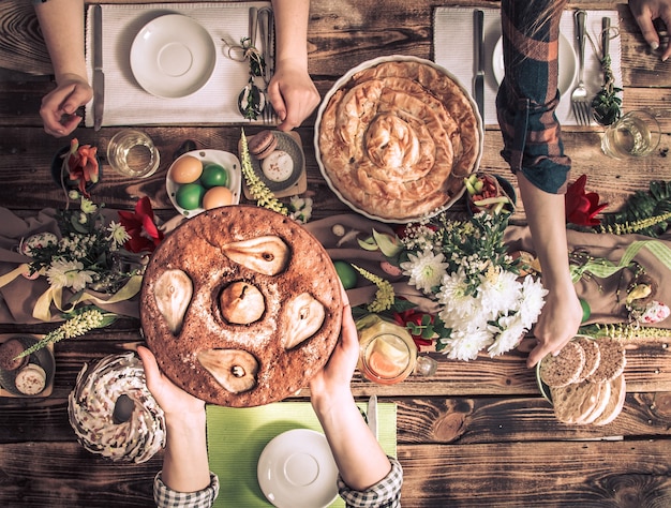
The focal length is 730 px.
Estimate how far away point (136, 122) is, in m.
1.353
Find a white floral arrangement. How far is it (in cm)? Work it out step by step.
Location: (467, 283)
Edges: (416, 225), (519, 341)
Apparent span = √((519 − 416)² + (341 − 225)²) = 155 px
Actual span ≈ 23.1 cm
Distance from the camera = focal length × actual span ÷ apparent span = 730 × 23.1 ÷ 155 = 108.8 cm
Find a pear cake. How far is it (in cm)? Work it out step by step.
Location: (241, 307)
Edges: (160, 244), (321, 367)
Apparent span = √((321 − 160)² + (367 − 244)²) = 203 px
Actual span ≈ 28.3 cm
Distance from the camera = focal length × actual span ÷ apparent span = 730 × 28.3 ÷ 203 = 101.8 cm
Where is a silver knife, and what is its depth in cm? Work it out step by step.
Location: (98, 69)
Edges: (98, 5), (99, 130)
Apparent span = √((99 − 98)² + (130 − 5)²) = 125 px
Actual span ≈ 22.7 cm
Distance from the camera = focal length × actual span ÷ apparent span = 730 × 22.7 ÷ 125 = 132.6 cm
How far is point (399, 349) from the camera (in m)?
1.203
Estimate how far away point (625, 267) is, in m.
1.291
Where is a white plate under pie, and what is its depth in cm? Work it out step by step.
Location: (345, 83)
Edges: (390, 222), (394, 55)
Apparent span = √((394 − 390)² + (222 − 55)²) = 167 px
Actual span ≈ 29.6 cm
Distance from the camera = focal length × actual span ÷ apparent span = 730 × 29.6 ÷ 167 = 129.4 cm
